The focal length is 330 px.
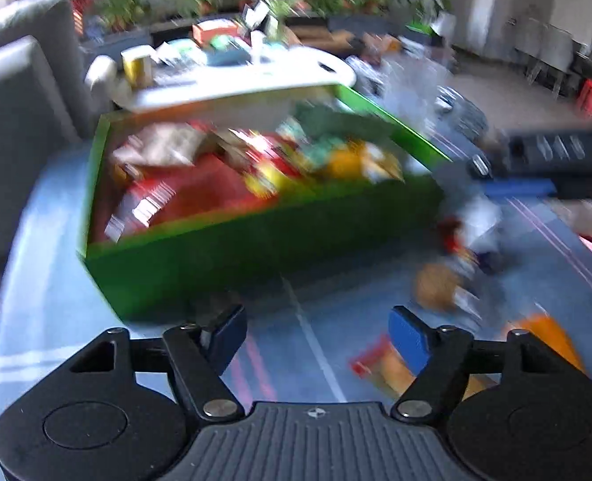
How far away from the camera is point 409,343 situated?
110mm

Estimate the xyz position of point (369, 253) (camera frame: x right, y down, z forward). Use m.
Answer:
(0.057, 0.010, 0.254)

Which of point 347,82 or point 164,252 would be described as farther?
point 347,82

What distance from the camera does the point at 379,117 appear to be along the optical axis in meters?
0.25

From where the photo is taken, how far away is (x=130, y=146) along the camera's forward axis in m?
0.23

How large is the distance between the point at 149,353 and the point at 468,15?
4599 mm

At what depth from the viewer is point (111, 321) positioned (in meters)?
0.20

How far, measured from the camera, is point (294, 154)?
0.23 meters

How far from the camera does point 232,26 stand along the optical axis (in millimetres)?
1037

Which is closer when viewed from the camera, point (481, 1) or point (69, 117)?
point (69, 117)

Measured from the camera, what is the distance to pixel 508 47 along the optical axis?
3255mm

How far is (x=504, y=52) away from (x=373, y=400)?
4934mm

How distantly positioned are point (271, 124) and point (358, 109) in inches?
3.86

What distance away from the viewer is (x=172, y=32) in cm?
179.4

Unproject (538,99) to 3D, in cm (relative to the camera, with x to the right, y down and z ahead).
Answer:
(256.6, -151.3, 261.7)

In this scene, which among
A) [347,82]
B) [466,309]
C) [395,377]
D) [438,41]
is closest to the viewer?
[395,377]

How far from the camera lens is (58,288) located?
0.22 m

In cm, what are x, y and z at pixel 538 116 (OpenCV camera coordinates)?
(209.1, -107.9, 217.8)

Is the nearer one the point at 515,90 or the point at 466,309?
the point at 466,309

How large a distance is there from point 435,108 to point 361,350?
31.6 centimetres

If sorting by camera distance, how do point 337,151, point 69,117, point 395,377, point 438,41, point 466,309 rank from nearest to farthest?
point 395,377, point 466,309, point 337,151, point 69,117, point 438,41

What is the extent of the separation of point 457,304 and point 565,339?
8.3 centimetres

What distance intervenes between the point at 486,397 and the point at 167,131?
25.3 cm
